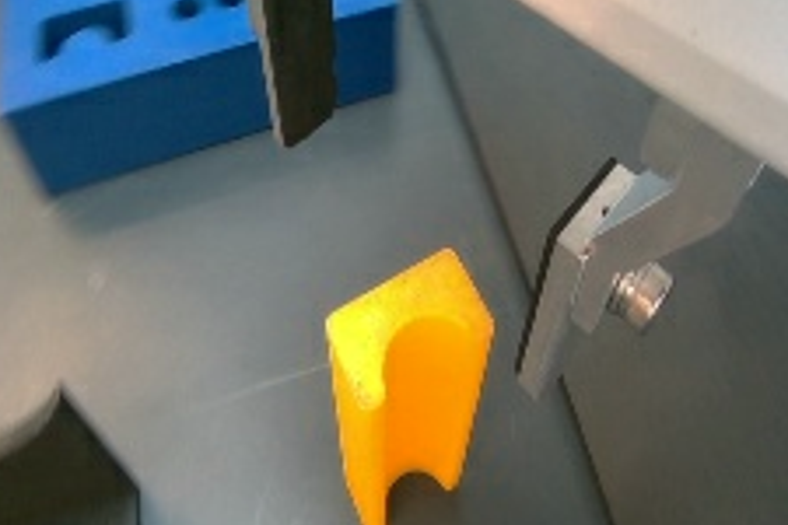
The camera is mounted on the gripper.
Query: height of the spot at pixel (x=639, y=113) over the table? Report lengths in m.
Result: It's 0.067 meters up.
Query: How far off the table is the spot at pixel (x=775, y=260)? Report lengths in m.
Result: Its height is 0.079 meters.
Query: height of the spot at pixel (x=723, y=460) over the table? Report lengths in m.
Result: It's 0.046 meters up.
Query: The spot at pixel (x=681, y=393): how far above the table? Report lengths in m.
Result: It's 0.042 meters up.
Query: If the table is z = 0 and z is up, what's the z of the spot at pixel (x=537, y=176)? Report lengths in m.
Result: It's 0.027 meters up.
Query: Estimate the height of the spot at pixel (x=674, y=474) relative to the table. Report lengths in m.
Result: It's 0.031 meters up.
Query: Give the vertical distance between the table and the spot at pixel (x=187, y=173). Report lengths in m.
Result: Its height is 0.000 meters.
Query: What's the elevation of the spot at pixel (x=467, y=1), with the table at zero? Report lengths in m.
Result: Its height is 0.028 meters.
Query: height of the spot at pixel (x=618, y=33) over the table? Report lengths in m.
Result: Its height is 0.199 meters.
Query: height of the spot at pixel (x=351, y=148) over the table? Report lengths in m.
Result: It's 0.000 meters up.
